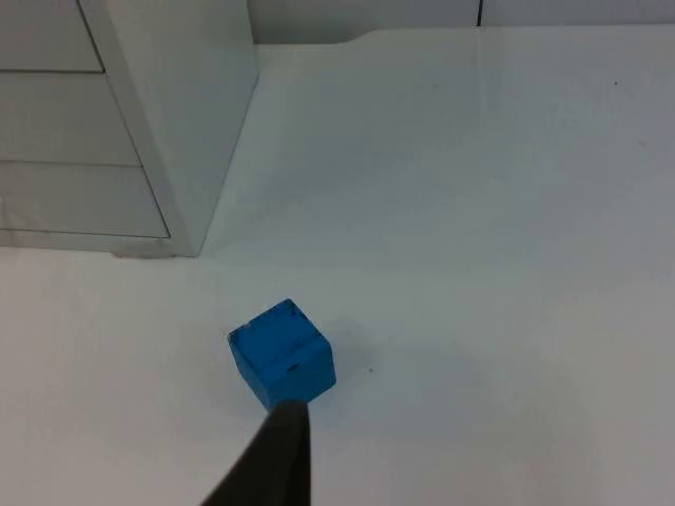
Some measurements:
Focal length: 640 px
The depth of the blue block located at (282, 352) is 40.1 centimeters.
From the look of it, the grey partition wall located at (359, 16) is 72.5 centimeters from the camera.
Pixel (60, 54) appears at a camera distance of 38.6 centimeters.
